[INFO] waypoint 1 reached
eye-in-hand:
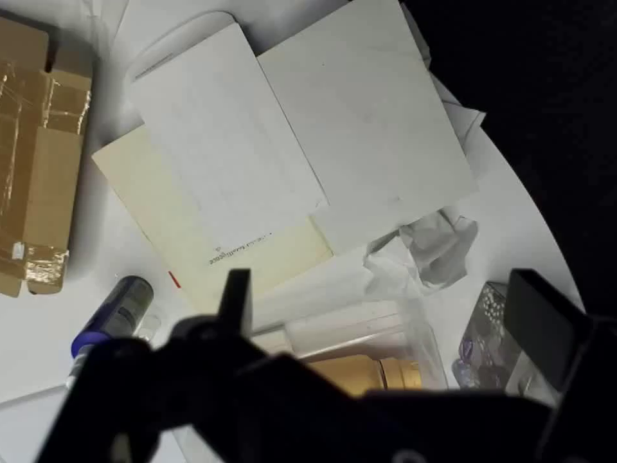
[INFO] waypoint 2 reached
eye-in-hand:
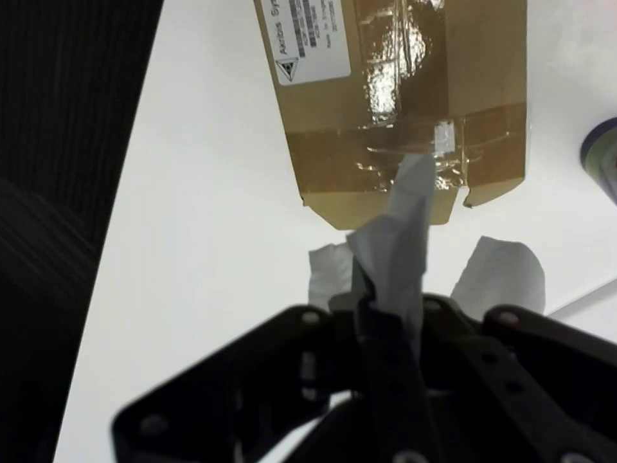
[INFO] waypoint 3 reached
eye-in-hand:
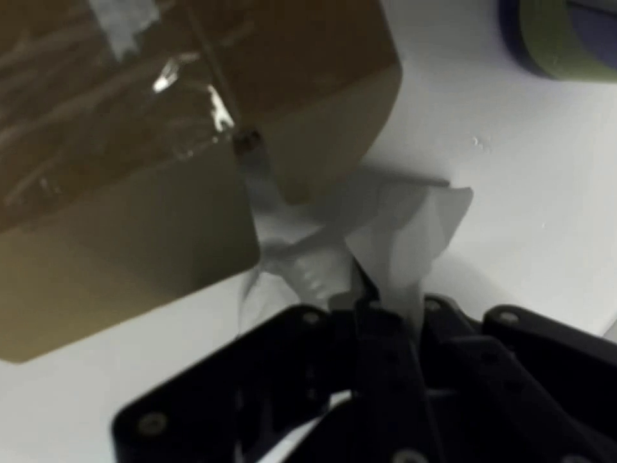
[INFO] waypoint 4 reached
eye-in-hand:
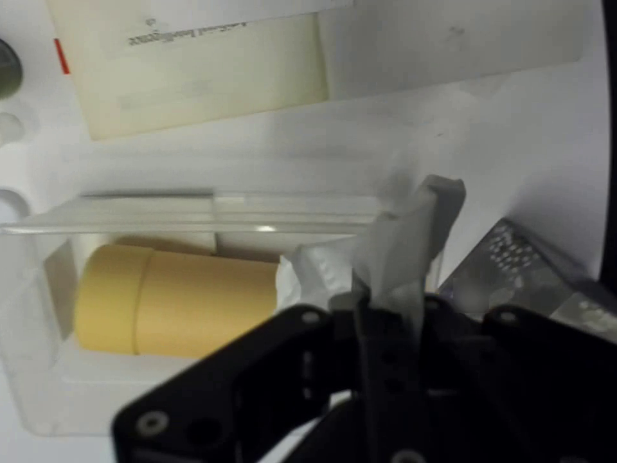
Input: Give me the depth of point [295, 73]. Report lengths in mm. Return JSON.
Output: {"answer_mm": 343}
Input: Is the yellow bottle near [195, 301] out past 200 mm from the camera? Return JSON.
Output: {"answer": true}
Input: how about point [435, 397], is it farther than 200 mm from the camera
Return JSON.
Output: {"answer": false}
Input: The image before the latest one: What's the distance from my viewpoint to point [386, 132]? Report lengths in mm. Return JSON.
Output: {"answer_mm": 175}
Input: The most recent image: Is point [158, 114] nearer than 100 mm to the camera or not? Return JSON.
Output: {"answer": false}
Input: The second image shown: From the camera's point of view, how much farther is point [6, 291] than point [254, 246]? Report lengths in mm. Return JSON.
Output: {"answer_mm": 1150}
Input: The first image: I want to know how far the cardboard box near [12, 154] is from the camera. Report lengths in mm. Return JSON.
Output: {"answer_mm": 495}
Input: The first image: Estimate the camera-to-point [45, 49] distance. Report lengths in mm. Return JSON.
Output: {"answer_mm": 476}
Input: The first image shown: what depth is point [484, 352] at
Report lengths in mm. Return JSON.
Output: {"answer_mm": 612}
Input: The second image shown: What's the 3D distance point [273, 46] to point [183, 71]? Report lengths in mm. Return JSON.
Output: {"answer_mm": 96}
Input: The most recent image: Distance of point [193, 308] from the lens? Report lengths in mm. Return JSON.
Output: {"answer_mm": 377}
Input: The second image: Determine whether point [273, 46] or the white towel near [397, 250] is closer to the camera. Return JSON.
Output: {"answer": "white towel near [397, 250]"}
